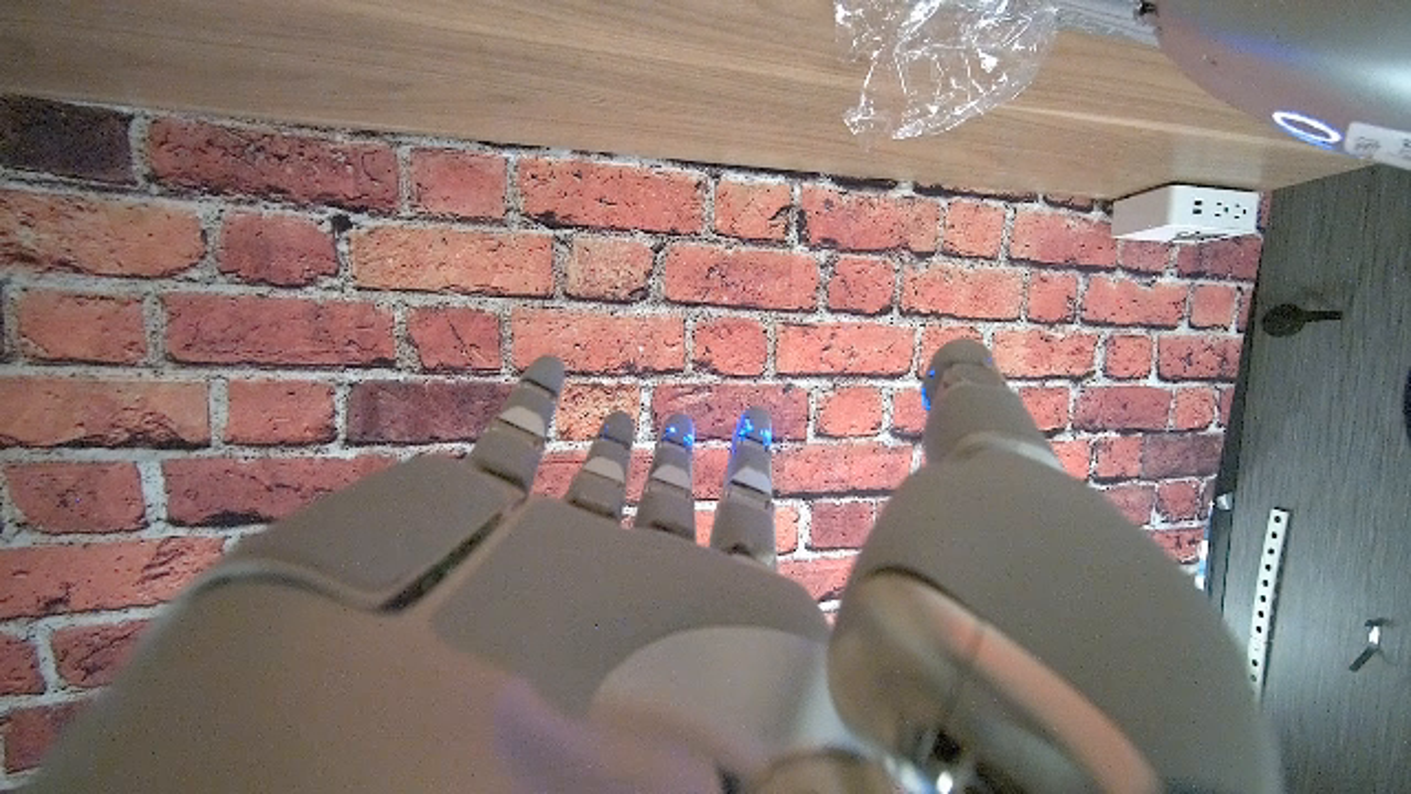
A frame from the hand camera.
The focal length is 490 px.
the depth move for the power strip at <1182, 212> to reach the plastic wrap at <953, 51>, relative to the camera, is closer
Moving the plastic wrap at <953, 51> over to the power strip at <1182, 212> requires a horizontal shift in the frame to the right.
